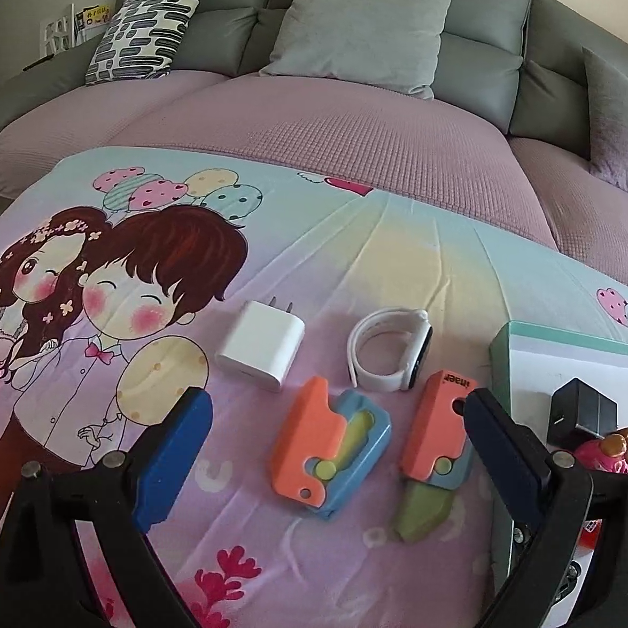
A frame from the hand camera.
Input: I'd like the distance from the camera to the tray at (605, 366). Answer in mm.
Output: 218mm
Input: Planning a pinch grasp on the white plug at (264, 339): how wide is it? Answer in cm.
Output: 4.1cm
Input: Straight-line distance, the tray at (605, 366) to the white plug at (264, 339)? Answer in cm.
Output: 28.9cm
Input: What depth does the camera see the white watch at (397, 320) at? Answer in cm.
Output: 21.7cm
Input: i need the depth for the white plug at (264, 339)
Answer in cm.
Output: 18.6cm
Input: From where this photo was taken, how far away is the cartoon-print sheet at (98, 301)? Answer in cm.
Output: 20.9cm
